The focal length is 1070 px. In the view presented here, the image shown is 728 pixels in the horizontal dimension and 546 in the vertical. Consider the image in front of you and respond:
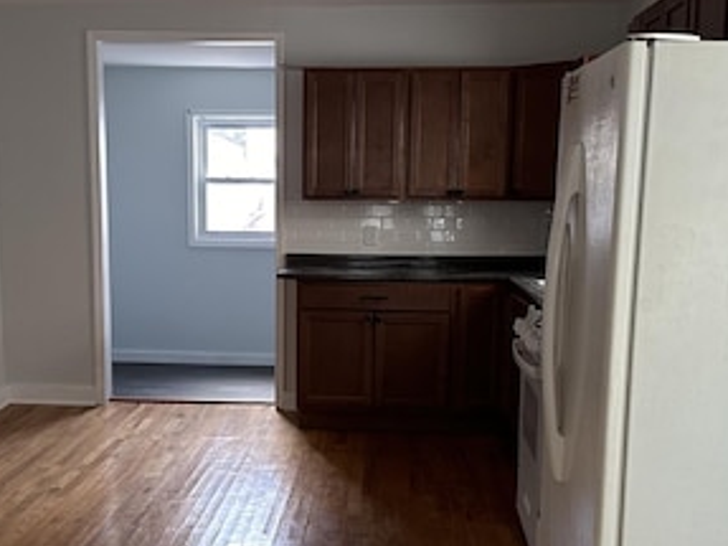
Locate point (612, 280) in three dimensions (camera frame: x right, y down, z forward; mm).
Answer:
(538, 20, 2364)

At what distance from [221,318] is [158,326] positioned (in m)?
0.53

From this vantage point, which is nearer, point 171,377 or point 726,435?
point 726,435

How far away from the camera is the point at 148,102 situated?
839cm

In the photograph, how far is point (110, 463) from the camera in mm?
5250

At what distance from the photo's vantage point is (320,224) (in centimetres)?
658

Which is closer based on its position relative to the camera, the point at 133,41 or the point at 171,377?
the point at 133,41

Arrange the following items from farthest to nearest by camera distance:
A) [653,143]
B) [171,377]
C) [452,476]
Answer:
1. [171,377]
2. [452,476]
3. [653,143]

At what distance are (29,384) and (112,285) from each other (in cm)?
199

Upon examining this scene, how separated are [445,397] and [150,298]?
335cm

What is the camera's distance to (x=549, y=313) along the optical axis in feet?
9.57

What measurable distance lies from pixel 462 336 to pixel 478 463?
2.70 ft

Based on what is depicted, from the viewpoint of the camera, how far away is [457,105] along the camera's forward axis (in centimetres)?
618

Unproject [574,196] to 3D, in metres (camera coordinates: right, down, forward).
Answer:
(0.54, -0.19, 2.80)

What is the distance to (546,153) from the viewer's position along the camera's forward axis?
617cm

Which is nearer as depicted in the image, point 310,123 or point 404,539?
point 404,539

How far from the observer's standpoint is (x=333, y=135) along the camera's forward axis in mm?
6244

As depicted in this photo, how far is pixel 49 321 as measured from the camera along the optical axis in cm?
660

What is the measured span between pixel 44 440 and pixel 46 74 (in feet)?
7.38

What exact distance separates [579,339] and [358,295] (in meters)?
3.43

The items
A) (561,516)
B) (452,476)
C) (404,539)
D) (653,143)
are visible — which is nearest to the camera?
(653,143)

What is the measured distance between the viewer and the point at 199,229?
8.46 metres

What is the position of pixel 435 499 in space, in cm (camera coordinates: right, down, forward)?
(32, 102, 477)
